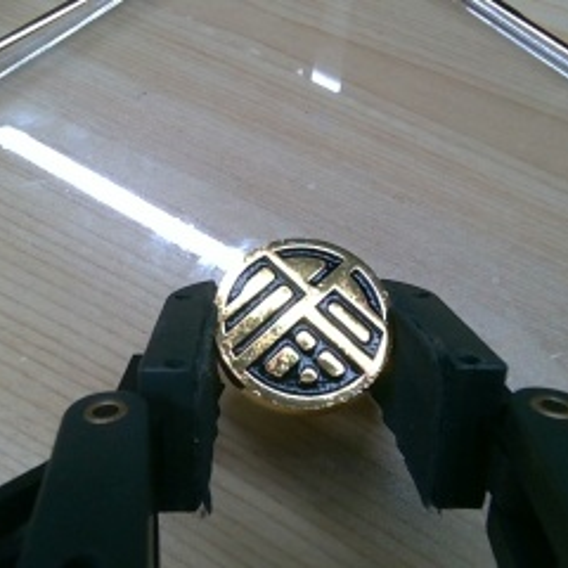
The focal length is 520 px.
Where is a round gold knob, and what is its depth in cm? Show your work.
Position in the image: (299, 301)
Endpoints: (216, 325), (386, 325)
Size in the image = 386 - 216 = 170 px
Physical size: about 3.0 cm
Depth = focal length * physical size / size in the image = 520 * 3.0 / 170 = 9.2 cm
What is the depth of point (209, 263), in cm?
12.9
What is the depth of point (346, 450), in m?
0.11
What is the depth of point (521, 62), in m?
0.15
